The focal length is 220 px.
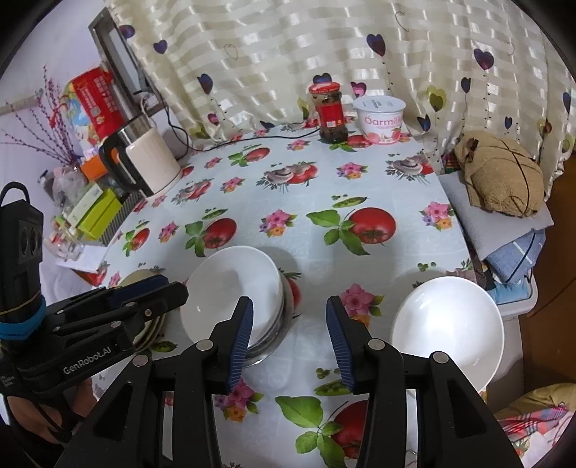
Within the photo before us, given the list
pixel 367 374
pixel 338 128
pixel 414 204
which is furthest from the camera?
pixel 338 128

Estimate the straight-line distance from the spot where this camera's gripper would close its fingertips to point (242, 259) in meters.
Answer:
0.112

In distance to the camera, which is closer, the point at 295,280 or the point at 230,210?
the point at 295,280

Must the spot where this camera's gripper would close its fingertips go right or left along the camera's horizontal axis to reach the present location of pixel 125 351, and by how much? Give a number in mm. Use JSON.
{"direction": "left", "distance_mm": 82}

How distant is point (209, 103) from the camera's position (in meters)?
0.510

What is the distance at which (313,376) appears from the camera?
0.196 meters

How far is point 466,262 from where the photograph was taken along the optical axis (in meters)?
0.205

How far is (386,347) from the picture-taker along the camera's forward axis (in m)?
0.077

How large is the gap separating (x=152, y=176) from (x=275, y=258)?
0.451 metres

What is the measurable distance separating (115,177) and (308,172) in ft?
1.532

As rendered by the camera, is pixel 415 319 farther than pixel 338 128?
No

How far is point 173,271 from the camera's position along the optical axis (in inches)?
13.54

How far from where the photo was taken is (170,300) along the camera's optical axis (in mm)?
140

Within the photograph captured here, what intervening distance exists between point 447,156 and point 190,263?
717 mm

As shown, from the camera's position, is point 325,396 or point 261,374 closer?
point 325,396

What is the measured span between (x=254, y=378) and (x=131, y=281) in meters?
0.280

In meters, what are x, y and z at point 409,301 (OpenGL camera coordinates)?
(0.100, -0.046, -0.159)

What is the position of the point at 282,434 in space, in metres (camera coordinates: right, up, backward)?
(-0.005, -0.191, -0.163)

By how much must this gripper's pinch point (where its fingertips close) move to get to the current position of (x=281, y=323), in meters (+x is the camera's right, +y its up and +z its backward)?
(-0.006, -0.037, -0.069)

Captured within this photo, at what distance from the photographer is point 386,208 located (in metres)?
0.300

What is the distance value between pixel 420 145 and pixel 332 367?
0.575 metres

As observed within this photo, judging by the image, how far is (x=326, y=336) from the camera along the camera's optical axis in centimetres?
21.9

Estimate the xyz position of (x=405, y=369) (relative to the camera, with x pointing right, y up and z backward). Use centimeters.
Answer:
(4.5, -4.7, -6.6)

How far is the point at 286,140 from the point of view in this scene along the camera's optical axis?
52.1 cm

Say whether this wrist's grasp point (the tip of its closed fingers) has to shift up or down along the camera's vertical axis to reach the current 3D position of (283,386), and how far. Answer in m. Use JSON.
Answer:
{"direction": "down", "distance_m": 0.111}

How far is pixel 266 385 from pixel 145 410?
0.188 m

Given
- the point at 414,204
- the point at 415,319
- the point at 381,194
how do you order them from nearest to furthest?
1. the point at 415,319
2. the point at 414,204
3. the point at 381,194
